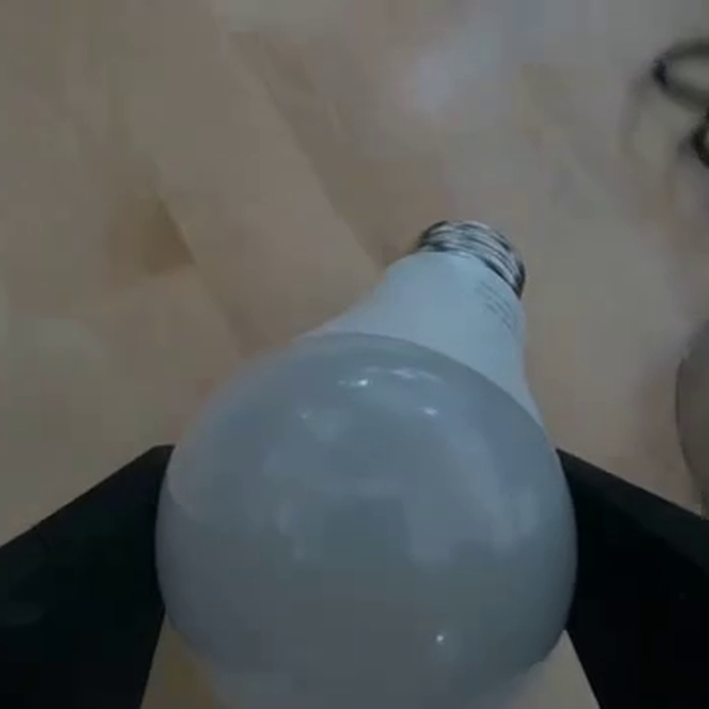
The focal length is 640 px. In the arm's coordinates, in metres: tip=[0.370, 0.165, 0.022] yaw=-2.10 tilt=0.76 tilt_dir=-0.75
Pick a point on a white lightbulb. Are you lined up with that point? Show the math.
White lightbulb: at (361, 520)
Spot straight below the gripper: (357, 465)
Offset right in the picture ~ -0.010 m
Offset up in the picture ~ -0.014 m
Picture right, in the arm's axes = (cos(yaw), sin(yaw)) = (cos(-2.10), sin(-2.10)) = (-0.505, -0.863)
Picture up, in the arm's axes = (-sin(yaw), cos(yaw)) = (0.863, -0.505)
Move = offset right * picture right + offset up * picture up = -0.010 * (-0.505, -0.863) + (-0.014) * (0.863, -0.505) = (-0.007, 0.016) m
Target = tip + move = (0.370, 0.165) + (-0.007, 0.016) = (0.363, 0.181) m
Distance to move = sqrt((-0.007)**2 + 0.016**2) = 0.017 m
Lined up (within 0.02 m)? 0.017 < 0.02, so yes
